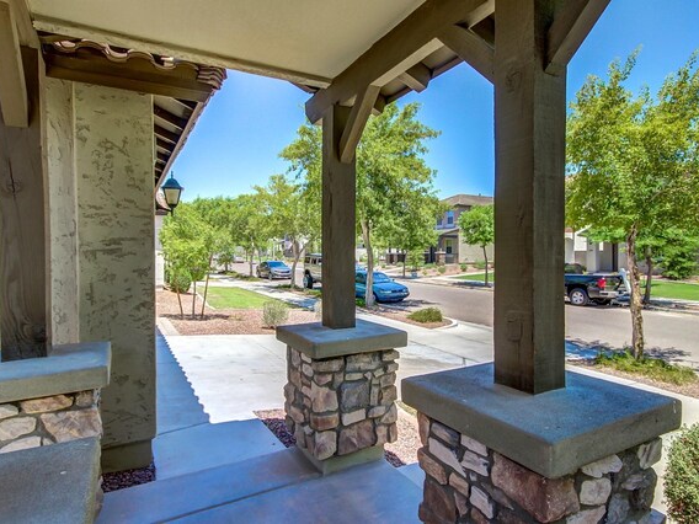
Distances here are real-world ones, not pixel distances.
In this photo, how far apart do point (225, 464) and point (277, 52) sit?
3252 mm

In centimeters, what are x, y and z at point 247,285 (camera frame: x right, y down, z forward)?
(-552, 130, 2204)

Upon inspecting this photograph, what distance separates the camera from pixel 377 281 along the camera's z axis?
54.7 feet

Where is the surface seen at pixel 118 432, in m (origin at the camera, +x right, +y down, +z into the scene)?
(-1.90, 1.40, 3.33)

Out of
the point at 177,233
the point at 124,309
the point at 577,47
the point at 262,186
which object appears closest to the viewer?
the point at 577,47

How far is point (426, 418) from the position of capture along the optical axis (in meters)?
2.07

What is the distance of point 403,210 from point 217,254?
21.8ft

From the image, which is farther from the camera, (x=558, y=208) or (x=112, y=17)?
(x=112, y=17)

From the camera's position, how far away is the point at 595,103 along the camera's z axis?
7.22 metres

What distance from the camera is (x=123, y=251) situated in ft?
11.1

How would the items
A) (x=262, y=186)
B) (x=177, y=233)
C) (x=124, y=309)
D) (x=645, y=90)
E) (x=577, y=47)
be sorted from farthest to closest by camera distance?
(x=262, y=186)
(x=177, y=233)
(x=645, y=90)
(x=124, y=309)
(x=577, y=47)

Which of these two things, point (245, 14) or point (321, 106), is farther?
point (321, 106)

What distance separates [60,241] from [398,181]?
428 inches

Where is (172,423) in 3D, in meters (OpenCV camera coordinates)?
(-1.86, 1.70, 4.26)

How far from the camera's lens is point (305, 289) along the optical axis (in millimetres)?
19784

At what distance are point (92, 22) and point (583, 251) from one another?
3017cm

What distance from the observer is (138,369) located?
3.42 metres

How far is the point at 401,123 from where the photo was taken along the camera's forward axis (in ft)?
44.2

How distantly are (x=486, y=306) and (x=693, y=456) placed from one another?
13078 millimetres

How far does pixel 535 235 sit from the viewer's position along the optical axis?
1.76 m

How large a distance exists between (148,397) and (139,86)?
262cm

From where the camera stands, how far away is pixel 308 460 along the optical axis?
324cm

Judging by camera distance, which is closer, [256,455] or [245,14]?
[245,14]
